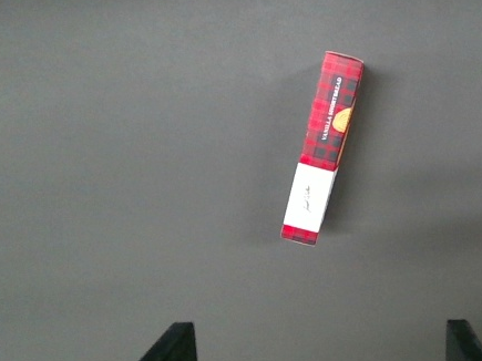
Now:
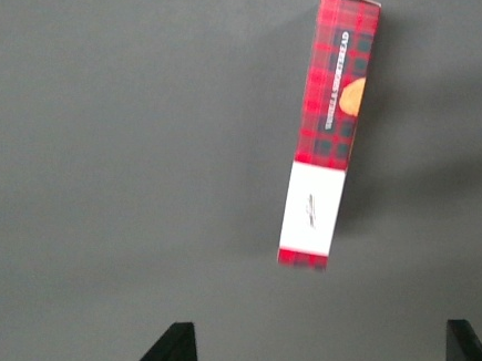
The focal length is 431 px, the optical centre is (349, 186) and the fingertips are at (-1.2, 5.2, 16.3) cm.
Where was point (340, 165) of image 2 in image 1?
[331, 167]
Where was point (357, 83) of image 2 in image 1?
[345, 111]
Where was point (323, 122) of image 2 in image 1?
[320, 135]
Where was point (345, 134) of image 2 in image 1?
[335, 145]
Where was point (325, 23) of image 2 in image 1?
[326, 71]
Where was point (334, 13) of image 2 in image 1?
[332, 65]
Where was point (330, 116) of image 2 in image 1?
[326, 132]
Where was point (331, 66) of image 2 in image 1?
[329, 99]
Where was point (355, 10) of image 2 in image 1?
[346, 64]
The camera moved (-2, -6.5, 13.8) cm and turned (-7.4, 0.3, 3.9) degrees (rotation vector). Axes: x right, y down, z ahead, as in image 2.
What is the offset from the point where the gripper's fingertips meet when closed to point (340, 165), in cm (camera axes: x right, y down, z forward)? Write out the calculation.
Match in image 1: (331, 167)
Lens distortion: small
Corrected for the turn = (331, 167) rotated by (7.4, -0.3, -3.9) degrees = (325, 112)
Disparity in y = 112 - 165 = -53 px
Pixels from centre = 112 - 186 = -74 px
Depth = (focal length * move down - pixels from centre * move ahead) / disparity = (431 * (-6.5) - (-74) * 13.8) / (-53) = (-2801.5 - (-1021.2)) / (-53) = -1780.3 / (-53) = 33.6 cm
Right of the camera = (x - centre x) * depth / focal length = (340 - 349) * 33.6 / 431 = -0.7 cm
Down from the camera = (y - centre y) * depth / focal length = (165 - 186) * 33.6 / 431 = -1.6 cm
Offset = (right, down, depth) - fingertips = (-0.7, -1.6, 33.6) - (-1.2, 5.2, 16.3) = (0.5, -6.8, 17.3) cm
If I closed now, would that point be between the fingertips? no
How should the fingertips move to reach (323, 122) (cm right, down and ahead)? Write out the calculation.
Match in image 1: (320, 135)
Lens distortion: small
Corrected for the turn = (320, 135) rotated by (7.4, -0.3, -3.9) degrees = (312, 80)
Disparity in y = 80 - 122 = -42 px
Pixels from centre = 80 - 186 = -106 px
Depth = (focal length * move down - pixels from centre * move ahead) / disparity = (431 * (-6.5) - (-106) * 13.8) / (-42) = (-2801.5 - (-1462.8)) / (-42) = -1338.7 / (-42) = 31.9 cm
Right of the camera = (x - centre x) * depth / focal length = (323 - 349) * 31.9 / 431 = -1.9 cm
Down from the camera = (y - centre y) * depth / focal length = (122 - 186) * 31.9 / 431 = -4.7 cm
Offset = (right, down, depth) - fingertips = (-1.9, -4.7, 31.9) - (-1.2, 5.2, 16.3) = (-0.7, -9.9, 15.6) cm
If I closed now, would that point be between the fingertips? no
